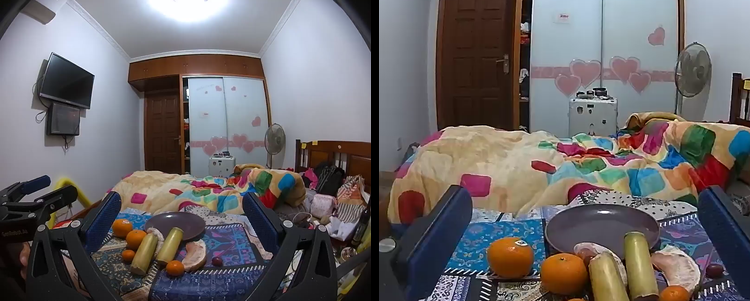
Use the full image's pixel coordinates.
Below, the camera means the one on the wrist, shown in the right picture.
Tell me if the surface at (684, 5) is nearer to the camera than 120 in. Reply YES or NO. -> YES
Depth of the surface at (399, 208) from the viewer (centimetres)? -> 69.7
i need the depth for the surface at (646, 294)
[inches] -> 11.1
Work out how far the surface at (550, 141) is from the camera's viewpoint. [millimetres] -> 1202
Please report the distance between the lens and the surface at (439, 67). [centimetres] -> 262.8
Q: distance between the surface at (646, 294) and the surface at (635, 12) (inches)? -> 94.5
